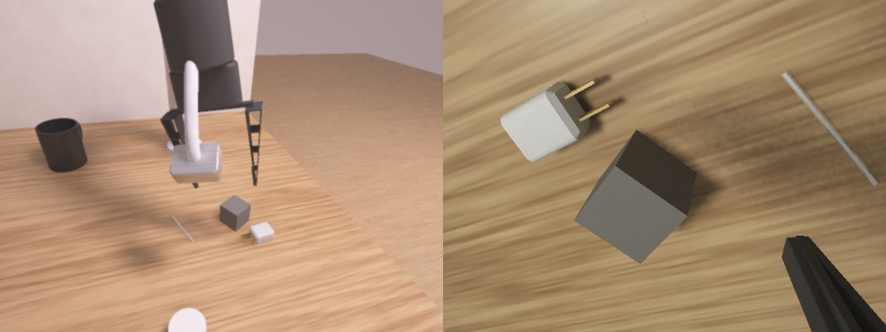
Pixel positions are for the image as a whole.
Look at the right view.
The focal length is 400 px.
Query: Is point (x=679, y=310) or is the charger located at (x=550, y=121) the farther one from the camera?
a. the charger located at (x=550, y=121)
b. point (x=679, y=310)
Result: b
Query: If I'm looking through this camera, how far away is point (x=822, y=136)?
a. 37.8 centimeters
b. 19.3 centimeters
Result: b
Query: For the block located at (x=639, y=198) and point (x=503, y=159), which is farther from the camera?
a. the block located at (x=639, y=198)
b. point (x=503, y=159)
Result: b
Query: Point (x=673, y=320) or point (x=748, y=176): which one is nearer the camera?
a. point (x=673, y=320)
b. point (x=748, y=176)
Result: b
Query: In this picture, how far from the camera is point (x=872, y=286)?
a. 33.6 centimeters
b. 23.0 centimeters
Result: b
